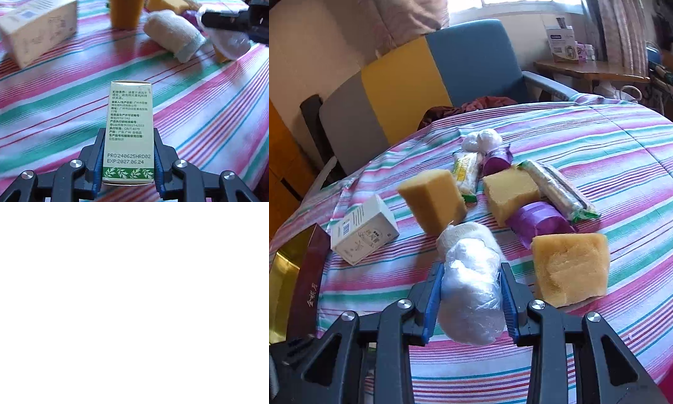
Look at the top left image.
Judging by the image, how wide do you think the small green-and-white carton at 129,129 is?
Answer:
~1.1 inches
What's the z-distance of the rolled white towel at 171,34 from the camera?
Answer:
~7.2 inches
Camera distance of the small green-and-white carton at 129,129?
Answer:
~3.8 inches
